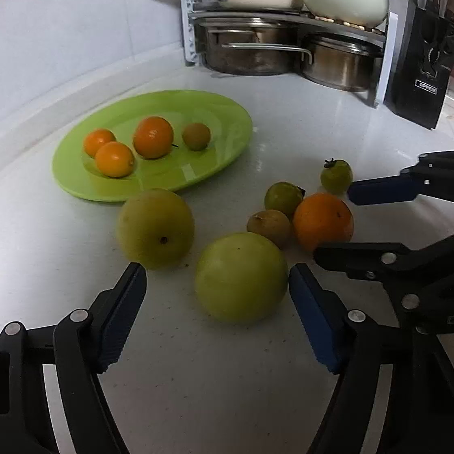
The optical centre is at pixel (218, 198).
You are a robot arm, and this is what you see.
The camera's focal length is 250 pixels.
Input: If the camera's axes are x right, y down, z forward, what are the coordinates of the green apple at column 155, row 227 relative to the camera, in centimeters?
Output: (-3.4, 1.4, 13.3)
